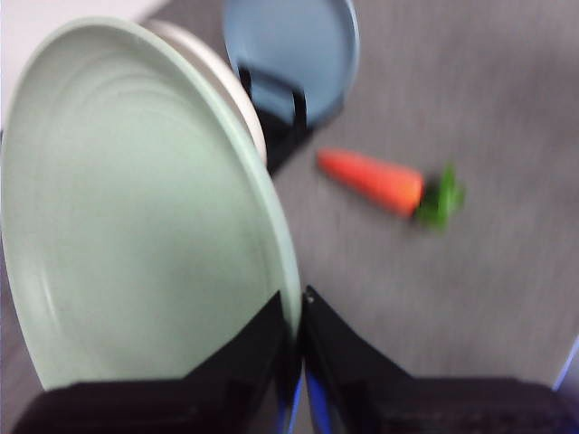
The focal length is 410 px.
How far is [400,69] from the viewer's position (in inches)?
22.30

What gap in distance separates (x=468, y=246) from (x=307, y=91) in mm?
262

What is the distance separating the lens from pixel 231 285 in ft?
0.501

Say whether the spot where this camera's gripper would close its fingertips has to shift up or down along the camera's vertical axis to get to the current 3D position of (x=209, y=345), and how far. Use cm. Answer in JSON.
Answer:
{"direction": "down", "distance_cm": 2.4}

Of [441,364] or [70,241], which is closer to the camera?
[70,241]

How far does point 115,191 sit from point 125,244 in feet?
0.078

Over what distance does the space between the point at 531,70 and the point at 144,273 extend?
21.60 inches

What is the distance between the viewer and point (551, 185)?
44.8 centimetres

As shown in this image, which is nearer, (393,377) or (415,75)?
(393,377)

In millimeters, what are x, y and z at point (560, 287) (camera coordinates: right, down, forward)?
(254, 67, 397)

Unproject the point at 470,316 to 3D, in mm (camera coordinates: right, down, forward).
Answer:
(169, 95, 398)

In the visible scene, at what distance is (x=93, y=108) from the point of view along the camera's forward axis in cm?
17.9

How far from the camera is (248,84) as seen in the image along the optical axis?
1.706ft

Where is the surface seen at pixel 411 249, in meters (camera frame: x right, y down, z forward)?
(0.123, 0.034, 0.440)

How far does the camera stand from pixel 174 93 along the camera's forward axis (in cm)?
15.4

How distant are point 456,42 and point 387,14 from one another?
11.9 cm

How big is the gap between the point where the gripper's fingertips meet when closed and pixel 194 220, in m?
0.053

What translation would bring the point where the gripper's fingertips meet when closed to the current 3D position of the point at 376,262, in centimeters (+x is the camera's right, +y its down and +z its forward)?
(8.6, 2.1, 30.7)

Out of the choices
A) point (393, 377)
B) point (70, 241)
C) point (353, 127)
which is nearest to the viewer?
point (393, 377)

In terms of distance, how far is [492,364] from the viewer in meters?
0.375

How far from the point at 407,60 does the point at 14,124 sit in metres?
0.504

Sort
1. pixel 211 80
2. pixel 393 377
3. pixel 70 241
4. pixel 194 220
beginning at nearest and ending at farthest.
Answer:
pixel 393 377, pixel 194 220, pixel 70 241, pixel 211 80

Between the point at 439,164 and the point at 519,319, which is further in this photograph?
the point at 439,164

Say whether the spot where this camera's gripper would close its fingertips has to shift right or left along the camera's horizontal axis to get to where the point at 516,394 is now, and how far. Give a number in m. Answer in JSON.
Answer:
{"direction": "right", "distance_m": 0.029}

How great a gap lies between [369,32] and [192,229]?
0.554 metres

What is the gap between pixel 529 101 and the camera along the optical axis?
1.654ft

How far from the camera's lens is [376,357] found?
0.087 metres
